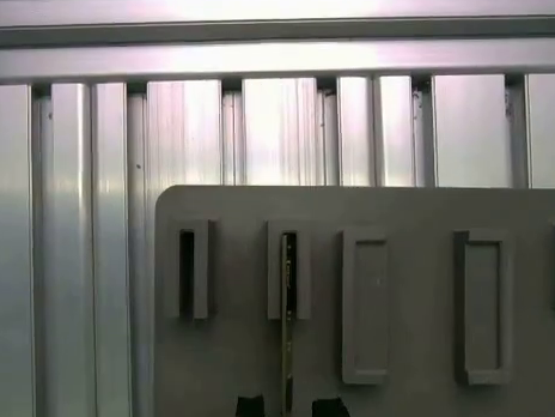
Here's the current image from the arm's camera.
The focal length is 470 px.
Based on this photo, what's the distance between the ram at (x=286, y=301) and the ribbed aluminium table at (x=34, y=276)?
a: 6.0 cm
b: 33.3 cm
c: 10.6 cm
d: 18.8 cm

c

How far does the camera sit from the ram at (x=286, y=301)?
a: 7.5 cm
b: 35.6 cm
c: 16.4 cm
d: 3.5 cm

c

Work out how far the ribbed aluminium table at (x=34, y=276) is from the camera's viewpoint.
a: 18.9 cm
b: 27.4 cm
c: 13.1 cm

a

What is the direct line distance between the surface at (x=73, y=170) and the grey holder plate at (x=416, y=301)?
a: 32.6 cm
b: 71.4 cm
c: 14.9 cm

c

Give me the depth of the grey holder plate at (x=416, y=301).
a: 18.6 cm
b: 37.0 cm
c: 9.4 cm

a

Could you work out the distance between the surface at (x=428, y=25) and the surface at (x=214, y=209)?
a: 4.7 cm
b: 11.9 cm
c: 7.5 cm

b

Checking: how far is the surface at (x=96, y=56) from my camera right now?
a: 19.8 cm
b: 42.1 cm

a

